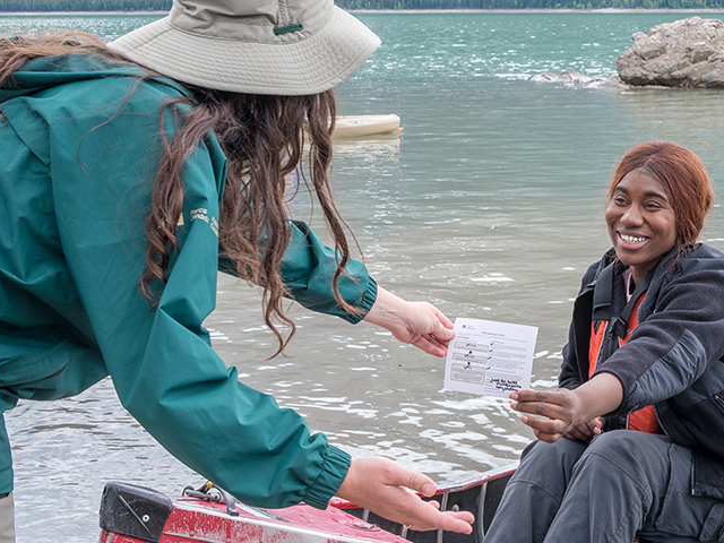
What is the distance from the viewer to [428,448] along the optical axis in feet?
20.1

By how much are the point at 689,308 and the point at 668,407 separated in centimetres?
30

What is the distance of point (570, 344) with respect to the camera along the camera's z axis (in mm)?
3860

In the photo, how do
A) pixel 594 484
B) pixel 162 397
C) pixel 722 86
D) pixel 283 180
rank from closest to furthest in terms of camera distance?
pixel 162 397
pixel 283 180
pixel 594 484
pixel 722 86

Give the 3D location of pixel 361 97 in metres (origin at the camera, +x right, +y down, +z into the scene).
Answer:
(0.03, -3.94, 31.25)

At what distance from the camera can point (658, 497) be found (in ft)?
11.5

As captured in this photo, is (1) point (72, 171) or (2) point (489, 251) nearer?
(1) point (72, 171)

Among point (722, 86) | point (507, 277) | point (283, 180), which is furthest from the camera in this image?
point (722, 86)

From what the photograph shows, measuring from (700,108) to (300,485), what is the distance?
23.1m

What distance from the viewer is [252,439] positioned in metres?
2.03

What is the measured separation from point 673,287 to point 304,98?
1.54 metres

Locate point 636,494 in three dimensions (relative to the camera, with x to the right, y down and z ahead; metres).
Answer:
(0.70, 0.57, 3.43)

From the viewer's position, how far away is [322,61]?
220 cm

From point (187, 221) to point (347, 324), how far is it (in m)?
6.29

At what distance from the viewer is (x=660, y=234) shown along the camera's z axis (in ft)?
11.5

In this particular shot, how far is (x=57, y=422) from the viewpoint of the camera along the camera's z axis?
21.8 ft

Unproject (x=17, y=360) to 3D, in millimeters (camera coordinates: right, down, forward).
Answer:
(-516, 135, 2178)

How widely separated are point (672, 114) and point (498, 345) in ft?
68.6

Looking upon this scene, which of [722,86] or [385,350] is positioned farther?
[722,86]

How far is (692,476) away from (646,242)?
0.63 meters

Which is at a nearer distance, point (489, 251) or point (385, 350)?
point (385, 350)

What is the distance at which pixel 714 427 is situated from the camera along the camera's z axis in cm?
347

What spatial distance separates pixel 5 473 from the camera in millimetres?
2322
